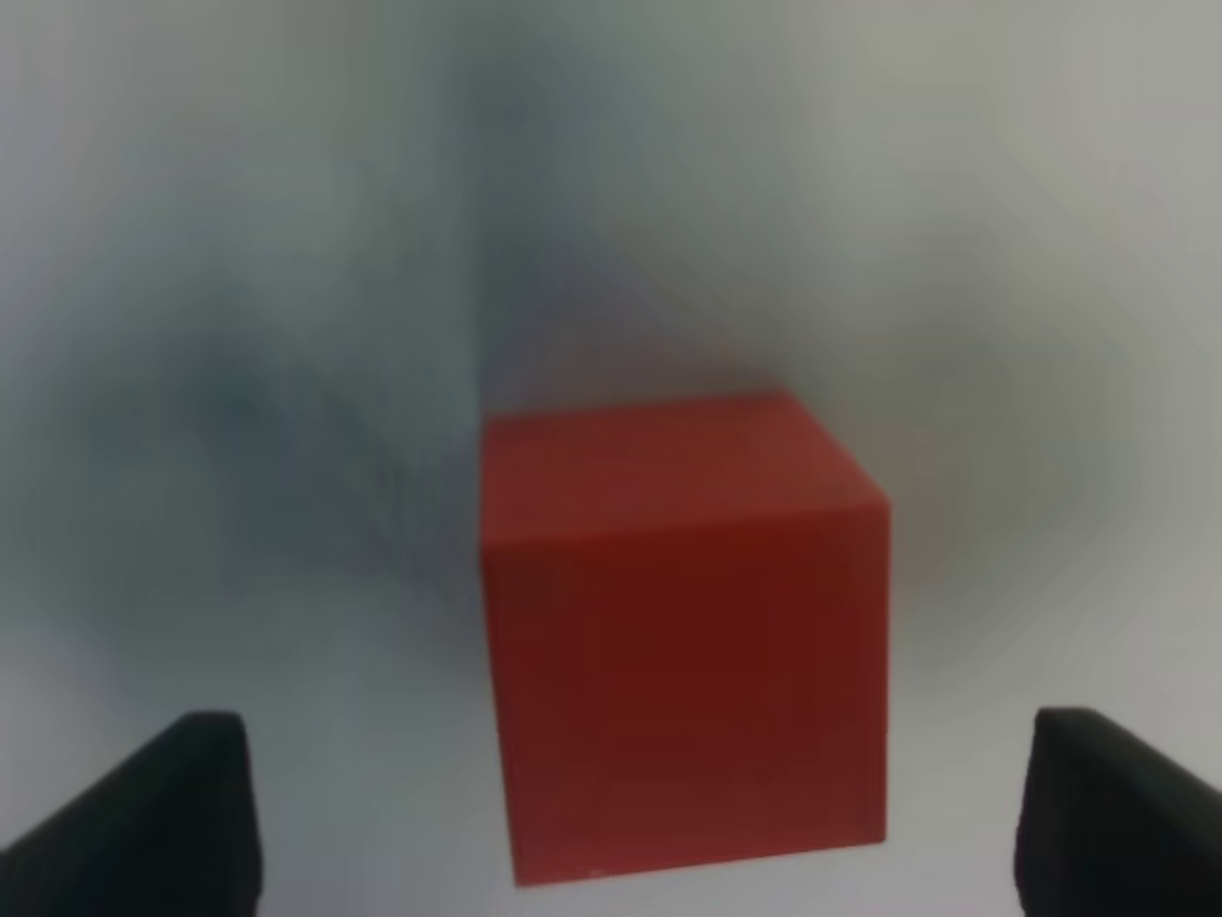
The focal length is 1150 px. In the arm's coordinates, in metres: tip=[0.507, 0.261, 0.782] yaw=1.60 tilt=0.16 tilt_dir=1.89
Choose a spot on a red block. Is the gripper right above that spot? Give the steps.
Red block: at (686, 631)
Going straight down, the gripper lands at: (653, 748)
Gap right in the image ≈ 0.003 m
Gap up in the image ≈ 0.016 m
Image right, in the arm's axes = (cos(yaw), sin(yaw)) = (cos(1.60), sin(1.60)) = (-0.029, 1.000)
Image up, in the arm's axes = (-sin(yaw), cos(yaw)) = (-1.000, -0.029)
Move = gap right × image right + gap up × image up = 0.003 × (-0.029, 1.000) + 0.016 × (-1.000, -0.029) = (-0.016, 0.003) m
Goal = tip + move = (0.507, 0.261) + (-0.016, 0.003) = (0.491, 0.264) m
Distance to move = √((-0.016)² + 0.003²) = 0.016 m
Lined up (within 0.02 m)? 0.016 < 0.02, so yes
